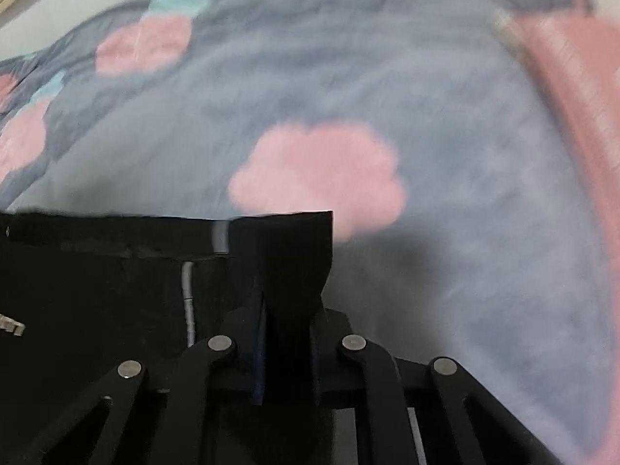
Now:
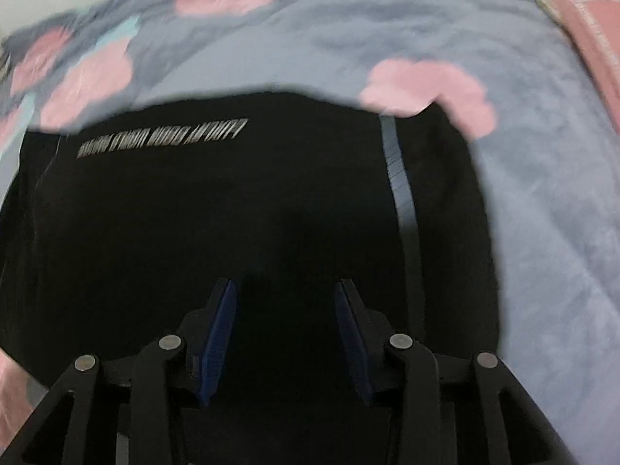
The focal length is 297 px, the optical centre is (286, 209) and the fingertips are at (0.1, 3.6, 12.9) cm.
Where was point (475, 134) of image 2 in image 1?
[367, 230]
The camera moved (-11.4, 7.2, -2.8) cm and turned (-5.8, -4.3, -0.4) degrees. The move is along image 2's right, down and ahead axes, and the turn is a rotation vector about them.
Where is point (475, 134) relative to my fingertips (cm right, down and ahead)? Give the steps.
Same point in image 1: (367, 230)
Lens distortion: too large to triangulate
Estimated depth: about 26.4 cm
Right of the camera: about 20.3 cm
Down from the camera: about -8.0 cm
From the fingertips = (right, down, depth) - fingertips = (20.3, -8.0, 26.4) - (0.1, 3.6, 12.9) = (20.2, -11.6, 13.5) cm
Would closing now pinch that exact spot? no
